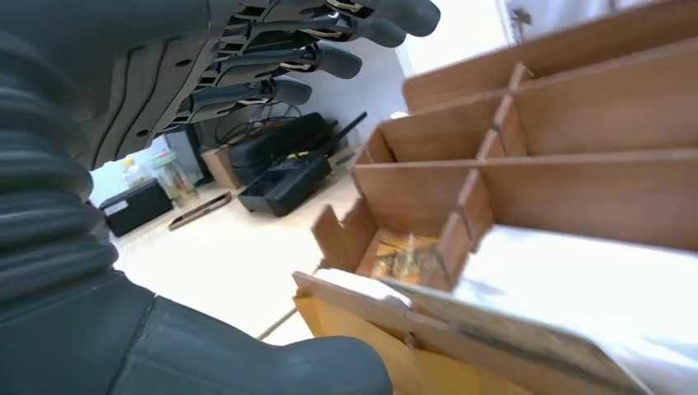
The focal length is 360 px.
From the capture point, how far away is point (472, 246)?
0.17 meters
